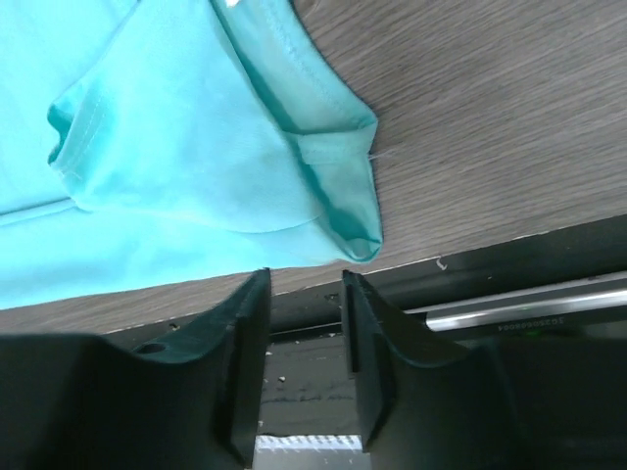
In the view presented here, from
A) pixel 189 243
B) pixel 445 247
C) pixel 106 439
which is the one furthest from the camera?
pixel 189 243

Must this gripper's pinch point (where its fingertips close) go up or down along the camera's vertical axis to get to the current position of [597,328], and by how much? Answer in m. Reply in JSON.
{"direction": "down", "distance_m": 0.032}

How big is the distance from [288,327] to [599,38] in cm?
24.3

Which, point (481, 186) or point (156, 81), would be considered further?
point (156, 81)

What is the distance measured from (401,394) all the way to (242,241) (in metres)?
0.20

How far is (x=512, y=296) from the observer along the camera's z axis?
21.9cm

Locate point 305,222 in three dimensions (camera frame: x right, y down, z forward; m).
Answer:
(-0.005, -0.007, 0.214)

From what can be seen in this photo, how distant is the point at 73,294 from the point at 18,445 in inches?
14.73

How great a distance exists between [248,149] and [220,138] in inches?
0.72

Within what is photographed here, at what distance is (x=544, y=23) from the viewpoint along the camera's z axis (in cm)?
15.0

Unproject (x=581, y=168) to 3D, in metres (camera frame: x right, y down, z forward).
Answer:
(0.121, -0.030, 0.172)

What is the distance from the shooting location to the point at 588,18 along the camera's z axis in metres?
0.14

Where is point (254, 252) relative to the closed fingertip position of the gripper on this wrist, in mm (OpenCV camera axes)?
(-37, -7, 99)

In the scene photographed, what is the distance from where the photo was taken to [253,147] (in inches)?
8.01

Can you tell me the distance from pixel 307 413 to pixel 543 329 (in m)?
0.20

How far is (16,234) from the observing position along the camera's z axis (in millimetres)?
336

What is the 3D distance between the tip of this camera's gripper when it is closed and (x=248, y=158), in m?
0.09

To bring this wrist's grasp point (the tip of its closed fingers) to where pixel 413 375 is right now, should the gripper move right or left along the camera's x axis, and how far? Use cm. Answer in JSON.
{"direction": "right", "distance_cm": 1.6}

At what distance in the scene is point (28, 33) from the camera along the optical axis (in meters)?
0.23

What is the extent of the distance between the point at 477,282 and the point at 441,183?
0.218ft

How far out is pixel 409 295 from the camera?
24.0 centimetres

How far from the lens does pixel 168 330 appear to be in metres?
0.34

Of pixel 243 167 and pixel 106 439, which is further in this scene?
pixel 243 167

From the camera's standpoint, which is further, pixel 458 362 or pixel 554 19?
pixel 554 19

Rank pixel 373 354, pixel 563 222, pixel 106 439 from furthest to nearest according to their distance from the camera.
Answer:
pixel 563 222, pixel 373 354, pixel 106 439

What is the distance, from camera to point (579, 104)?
0.16 meters

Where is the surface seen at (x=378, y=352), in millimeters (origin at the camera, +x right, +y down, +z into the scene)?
(13, 25, 80)
